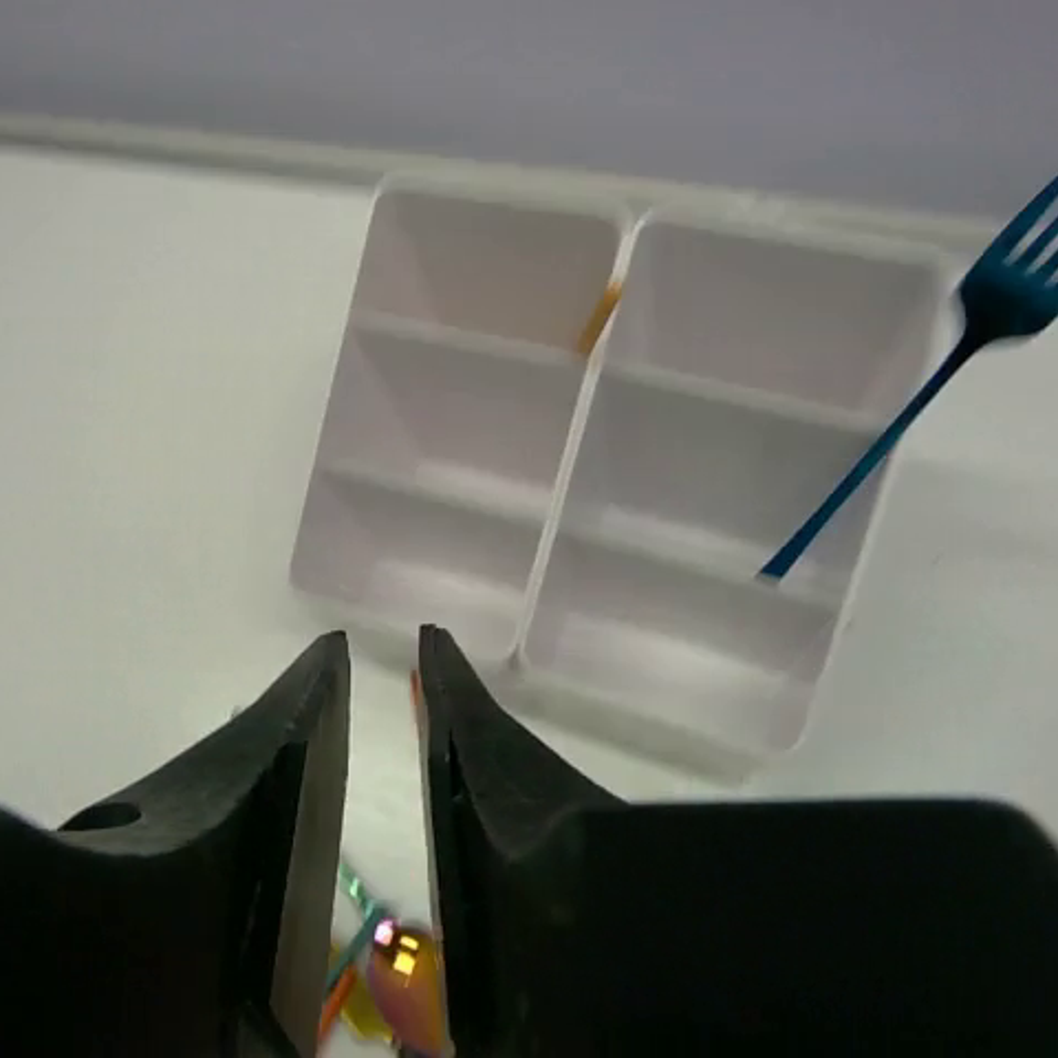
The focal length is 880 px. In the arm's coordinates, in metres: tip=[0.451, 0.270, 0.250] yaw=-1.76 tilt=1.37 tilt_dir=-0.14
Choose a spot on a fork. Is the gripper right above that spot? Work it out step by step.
Fork: pixel (1015, 287)
Spot straight below the gripper: (534, 839)
Gap right in the picture: about 0.150 m
Gap up in the picture: about 0.107 m
Picture right, in the arm's axes = (cos(yaw), sin(yaw)) = (cos(-1.76), sin(-1.76)) = (-0.188, -0.982)
Picture up, in the arm's axes = (-sin(yaw), cos(yaw)) = (0.982, -0.188)
Move = gap right * picture right + gap up * picture up = 0.150 * (-0.188, -0.982) + 0.107 * (0.982, -0.188) = (0.077, -0.167) m
New position = tip + move = (0.451, 0.270) + (0.077, -0.167) = (0.528, 0.103) m
Length of the move = sqrt(0.077^2 + (-0.167)^2) = 0.184 m
Lined up (within 0.02 m)? 0.184 >= 0.02, so no
